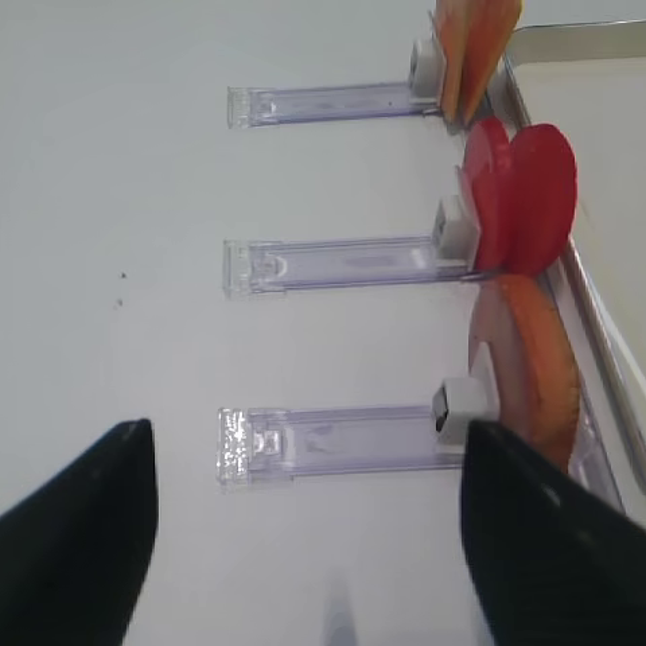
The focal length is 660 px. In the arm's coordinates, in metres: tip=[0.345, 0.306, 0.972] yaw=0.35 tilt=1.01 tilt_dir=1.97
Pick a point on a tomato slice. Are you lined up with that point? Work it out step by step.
Tomato slice: at (545, 164)
Where the gripper would land if it went straight down: (340, 637)
Offset right in the picture: about 0.114 m
Offset up in the picture: about 0.198 m
Picture right, in the arm's axes = (cos(yaw), sin(yaw)) = (cos(0.35), sin(0.35)) = (0.939, 0.343)
Picture up, in the arm's axes = (-sin(yaw), cos(yaw)) = (-0.343, 0.939)
Move = offset right * picture right + offset up * picture up = 0.114 * (0.939, 0.343) + 0.198 * (-0.343, 0.939) = (0.039, 0.225) m
Target = tip + move = (0.345, 0.306) + (0.039, 0.225) = (0.384, 0.531) m
Distance to move = sqrt(0.039^2 + 0.225^2) = 0.228 m
Lined up (within 0.02 m)? 0.228 >= 0.02, so no
